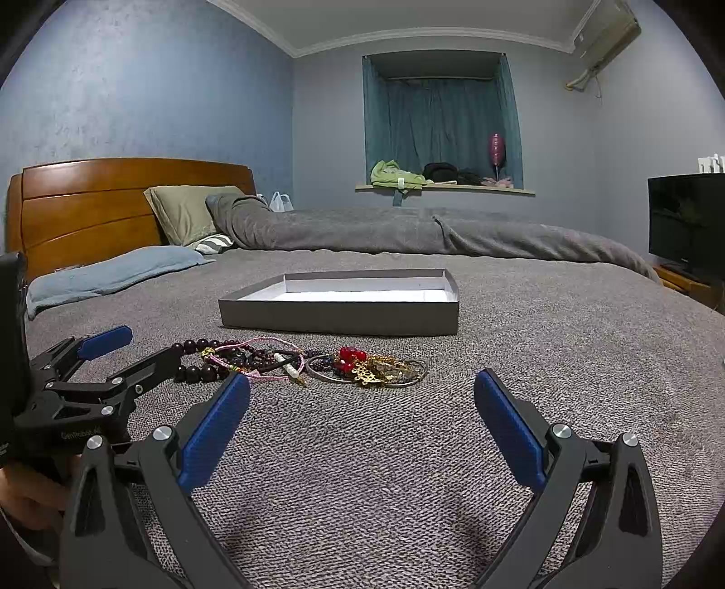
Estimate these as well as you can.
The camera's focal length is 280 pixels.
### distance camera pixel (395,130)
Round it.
2.7 m

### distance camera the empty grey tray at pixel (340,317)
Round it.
0.3 m

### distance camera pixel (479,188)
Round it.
2.1 m

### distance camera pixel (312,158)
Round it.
2.4 m

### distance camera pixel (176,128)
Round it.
1.2 m

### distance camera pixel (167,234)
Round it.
1.1 m

